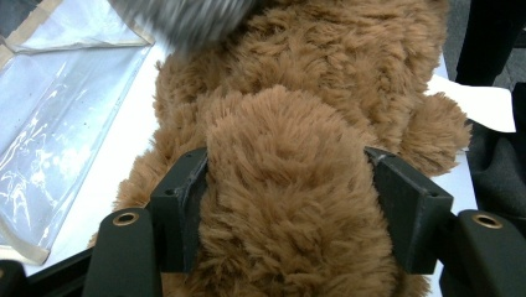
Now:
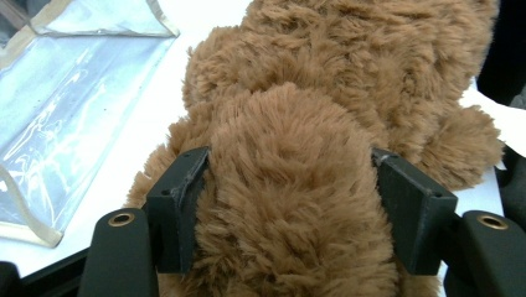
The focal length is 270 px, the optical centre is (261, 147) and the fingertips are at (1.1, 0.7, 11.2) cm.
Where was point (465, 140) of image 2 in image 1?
[430, 124]
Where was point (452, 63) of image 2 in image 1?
[419, 59]
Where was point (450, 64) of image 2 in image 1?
[418, 60]
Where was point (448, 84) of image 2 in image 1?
[417, 78]
